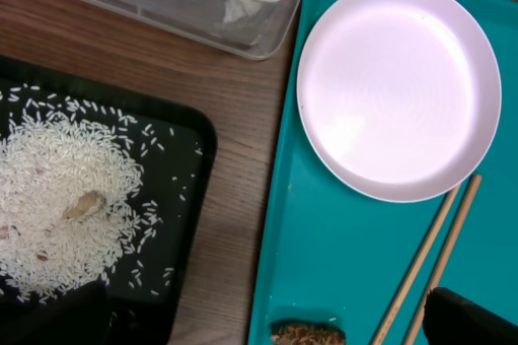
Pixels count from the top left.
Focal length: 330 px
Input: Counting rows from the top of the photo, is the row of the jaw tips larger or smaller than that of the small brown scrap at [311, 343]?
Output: The row number is smaller for the jaw tips.
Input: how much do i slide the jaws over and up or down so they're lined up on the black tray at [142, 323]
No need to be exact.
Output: About 10 centimetres to the left and 15 centimetres down.
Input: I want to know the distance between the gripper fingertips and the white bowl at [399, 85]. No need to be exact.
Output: 26 centimetres.
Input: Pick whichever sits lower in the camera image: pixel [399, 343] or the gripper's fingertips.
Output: Pixel [399, 343] is lower in the camera image.
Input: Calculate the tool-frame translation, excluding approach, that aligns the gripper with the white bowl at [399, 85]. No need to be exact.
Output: In the gripper's frame, pointing the fingers straight at the white bowl at [399, 85] calls for a shift of 12 centimetres to the right and 2 centimetres up.
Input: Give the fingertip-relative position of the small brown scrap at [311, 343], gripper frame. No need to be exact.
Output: Estimate: 4 centimetres to the right, 16 centimetres down and 11 centimetres forward.
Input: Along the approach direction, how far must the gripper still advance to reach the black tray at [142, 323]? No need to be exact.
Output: Roughly 12 centimetres.
